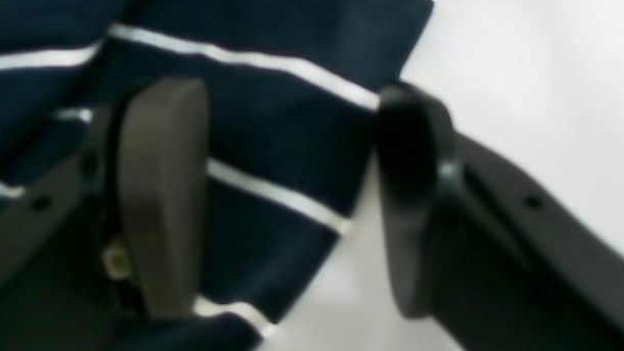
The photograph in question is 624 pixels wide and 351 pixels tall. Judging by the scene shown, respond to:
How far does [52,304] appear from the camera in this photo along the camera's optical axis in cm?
7.4

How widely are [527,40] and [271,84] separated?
0.06 meters

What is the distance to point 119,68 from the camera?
0.13 meters

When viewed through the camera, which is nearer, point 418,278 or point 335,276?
point 418,278

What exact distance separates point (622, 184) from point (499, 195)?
0.157 feet

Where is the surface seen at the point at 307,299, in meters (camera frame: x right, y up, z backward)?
(-0.001, -0.028, -0.127)

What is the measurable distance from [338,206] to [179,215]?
41 mm

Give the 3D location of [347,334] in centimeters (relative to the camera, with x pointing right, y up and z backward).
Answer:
(0.8, -3.5, -12.4)

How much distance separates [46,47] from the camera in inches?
4.70

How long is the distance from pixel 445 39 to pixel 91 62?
8.4cm

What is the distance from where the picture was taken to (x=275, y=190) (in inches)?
4.61

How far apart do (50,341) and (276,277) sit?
0.05 meters

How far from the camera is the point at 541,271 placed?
69 millimetres

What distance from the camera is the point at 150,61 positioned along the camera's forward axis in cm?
13.0

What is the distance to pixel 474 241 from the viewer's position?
0.08m

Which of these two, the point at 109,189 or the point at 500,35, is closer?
the point at 109,189

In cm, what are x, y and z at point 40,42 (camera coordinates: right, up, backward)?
(-6.0, 2.9, -11.9)

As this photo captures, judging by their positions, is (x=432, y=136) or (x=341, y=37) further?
(x=341, y=37)

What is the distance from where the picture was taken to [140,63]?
0.430 ft

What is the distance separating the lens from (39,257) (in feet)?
0.23
